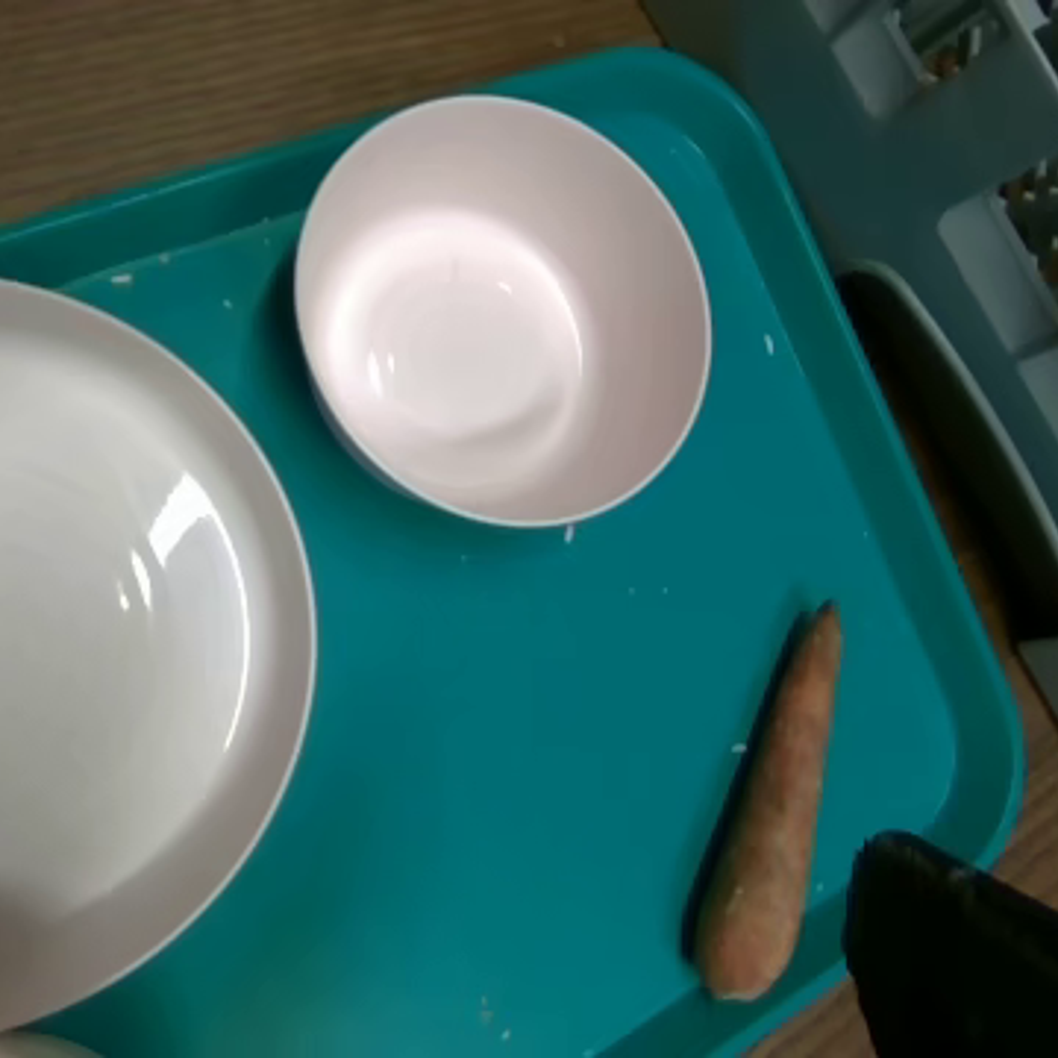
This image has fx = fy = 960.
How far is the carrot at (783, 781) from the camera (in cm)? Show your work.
Real span ≈ 12.7 cm
Opposite edges: (729, 997), (828, 604)
Span in the image = sqrt((828 - 729)^2 + (997 - 604)^2) = 405 px
Depth = focal length * real span / span in the image = 960 * 12.7 / 405 = 30.1 cm
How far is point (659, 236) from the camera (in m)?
0.277
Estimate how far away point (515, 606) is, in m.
0.297
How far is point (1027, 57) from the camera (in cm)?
25.3
